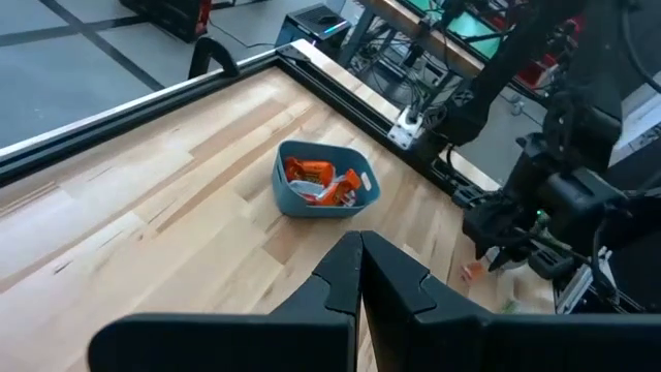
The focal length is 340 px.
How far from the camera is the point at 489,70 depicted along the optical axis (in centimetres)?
57.3

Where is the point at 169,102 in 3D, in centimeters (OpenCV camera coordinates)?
(-24.0, -12.7, 49.1)

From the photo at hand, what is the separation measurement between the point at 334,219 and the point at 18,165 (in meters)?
0.376

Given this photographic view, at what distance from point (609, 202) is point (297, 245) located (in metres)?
0.364

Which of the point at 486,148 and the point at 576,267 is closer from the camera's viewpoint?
the point at 576,267

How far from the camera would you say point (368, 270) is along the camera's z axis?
0.086m

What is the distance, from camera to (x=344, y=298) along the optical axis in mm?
63

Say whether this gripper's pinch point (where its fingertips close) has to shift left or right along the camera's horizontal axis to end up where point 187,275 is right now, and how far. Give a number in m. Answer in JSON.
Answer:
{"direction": "left", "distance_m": 0.169}

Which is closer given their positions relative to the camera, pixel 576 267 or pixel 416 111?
pixel 576 267

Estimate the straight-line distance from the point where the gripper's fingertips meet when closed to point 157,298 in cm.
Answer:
30.9

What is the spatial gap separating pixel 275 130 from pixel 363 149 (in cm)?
18.4

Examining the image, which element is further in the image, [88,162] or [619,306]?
[619,306]

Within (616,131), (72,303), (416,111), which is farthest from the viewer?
(416,111)

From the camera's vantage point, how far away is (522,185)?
43.6 centimetres

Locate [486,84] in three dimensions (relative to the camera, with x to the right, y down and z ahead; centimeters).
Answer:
(26.8, -18.2, 57.8)

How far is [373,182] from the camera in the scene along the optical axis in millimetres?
524

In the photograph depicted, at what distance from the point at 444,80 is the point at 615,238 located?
2366mm

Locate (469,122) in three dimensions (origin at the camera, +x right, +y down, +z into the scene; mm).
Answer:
(249, -122, 608)

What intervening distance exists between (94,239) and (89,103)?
1.510m

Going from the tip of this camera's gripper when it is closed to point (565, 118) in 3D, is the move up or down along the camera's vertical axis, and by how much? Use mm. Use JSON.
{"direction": "up", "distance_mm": 103}

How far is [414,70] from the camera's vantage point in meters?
2.799

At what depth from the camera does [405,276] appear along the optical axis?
73 mm

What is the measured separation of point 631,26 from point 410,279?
1.714ft

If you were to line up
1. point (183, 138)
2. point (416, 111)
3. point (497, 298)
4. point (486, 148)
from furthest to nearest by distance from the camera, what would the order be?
point (486, 148) → point (416, 111) → point (497, 298) → point (183, 138)

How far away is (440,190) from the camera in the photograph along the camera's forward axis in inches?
27.37

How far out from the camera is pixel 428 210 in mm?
635

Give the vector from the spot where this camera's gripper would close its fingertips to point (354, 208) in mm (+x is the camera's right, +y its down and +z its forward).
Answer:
(22, 9, 379)
